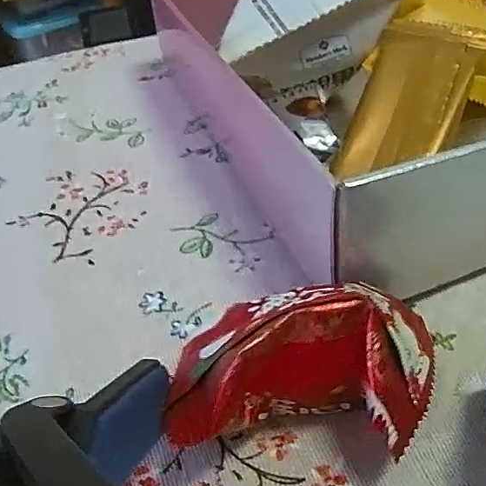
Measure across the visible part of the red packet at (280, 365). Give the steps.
Physical size ≈ 5.4 cm
Edges: (179, 359), (434, 375)
Apparent size = √((434 − 179)² + (375 − 359)²) = 256 px
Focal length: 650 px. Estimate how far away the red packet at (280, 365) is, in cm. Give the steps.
Distance = focal length × physical size ÷ apparent size = 650 × 5.4 ÷ 256 = 13.7 cm
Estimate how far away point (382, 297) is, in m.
0.138
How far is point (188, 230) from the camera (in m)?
0.215
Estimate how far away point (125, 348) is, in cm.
17.4
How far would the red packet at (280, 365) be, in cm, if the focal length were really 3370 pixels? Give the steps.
Distance = focal length × physical size ÷ apparent size = 3370 × 5.4 ÷ 256 = 71.1 cm
